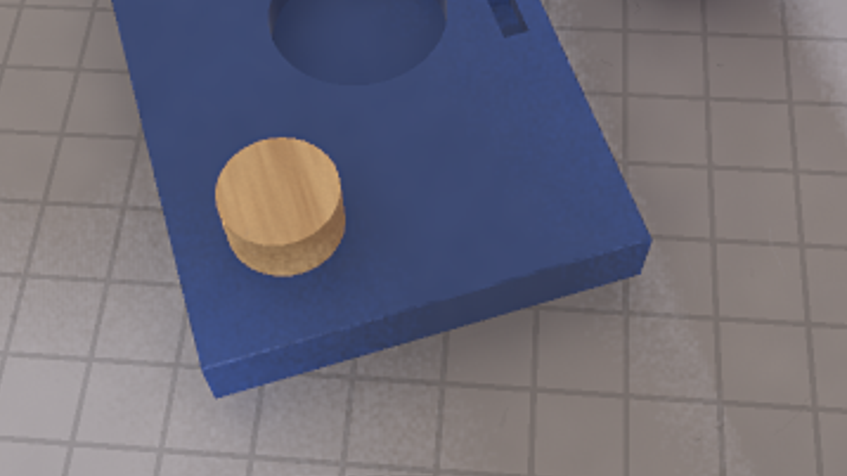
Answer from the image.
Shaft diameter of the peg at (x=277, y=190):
2.7cm
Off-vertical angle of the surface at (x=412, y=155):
90°
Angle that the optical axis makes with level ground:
61°
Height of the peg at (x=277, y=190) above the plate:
1.4cm
